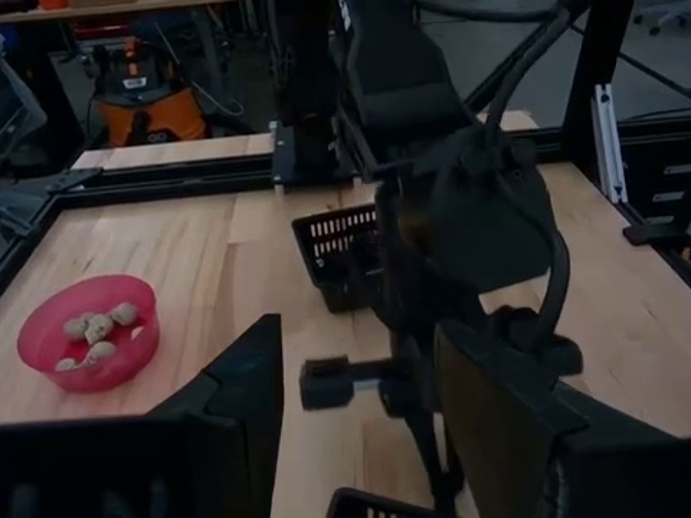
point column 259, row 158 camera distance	27.0 in
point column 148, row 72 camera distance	89.5 in
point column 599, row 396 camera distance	14.5 in
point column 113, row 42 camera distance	98.4 in
